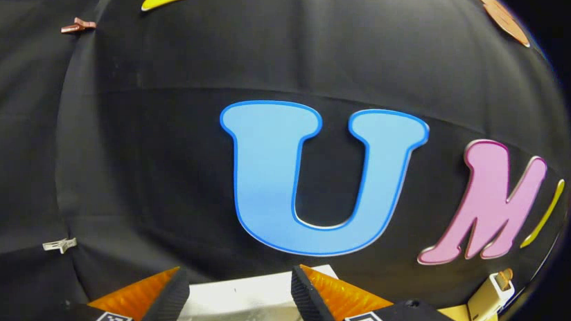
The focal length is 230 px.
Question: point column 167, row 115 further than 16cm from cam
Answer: yes

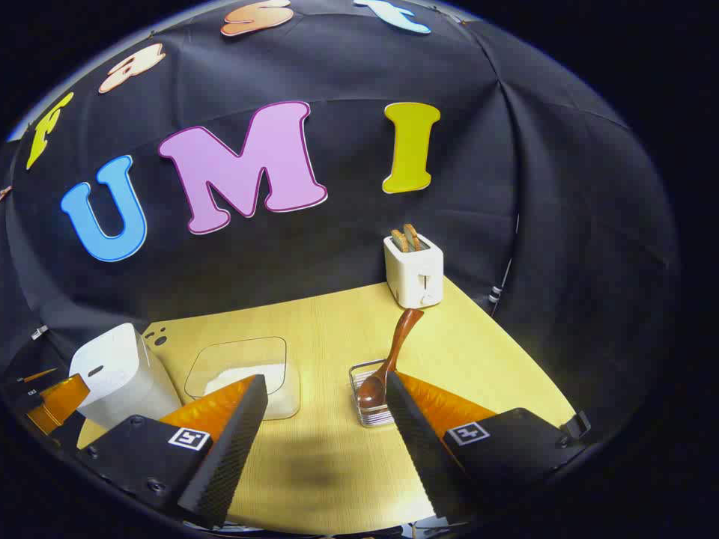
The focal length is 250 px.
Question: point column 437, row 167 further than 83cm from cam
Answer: no

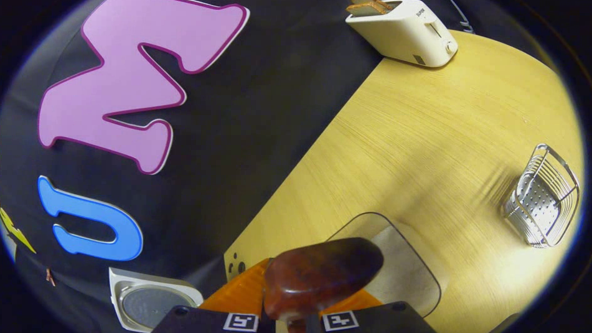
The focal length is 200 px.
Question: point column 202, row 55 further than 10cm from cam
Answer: yes

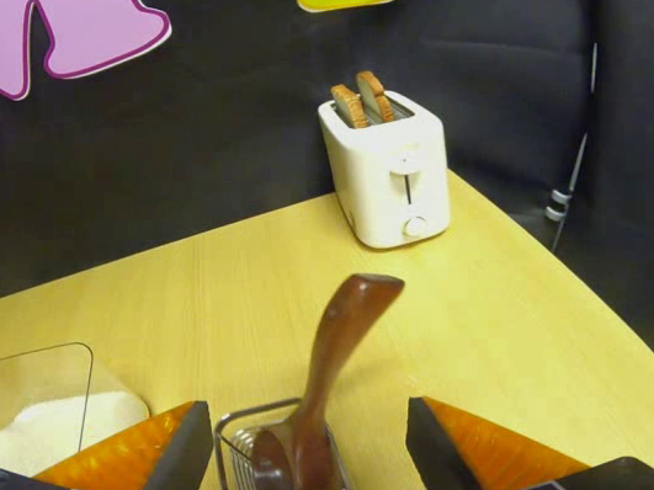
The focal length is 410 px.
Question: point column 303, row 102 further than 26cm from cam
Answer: yes

